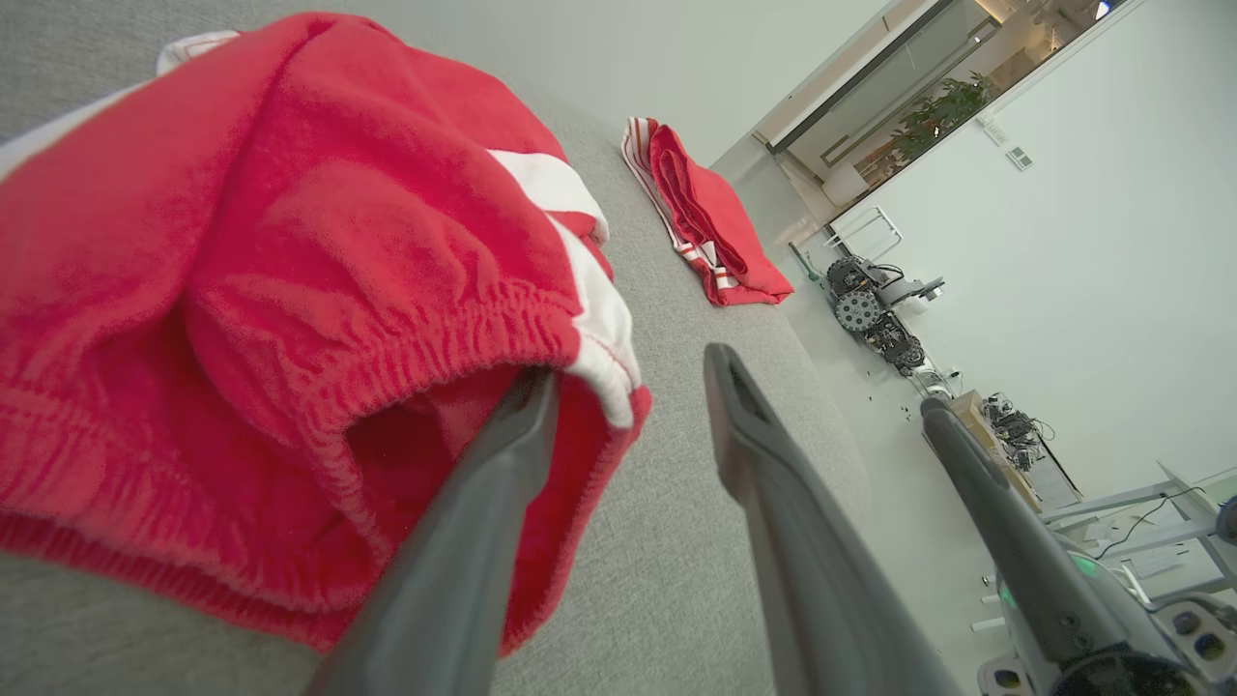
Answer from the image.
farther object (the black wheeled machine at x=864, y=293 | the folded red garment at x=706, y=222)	The black wheeled machine.
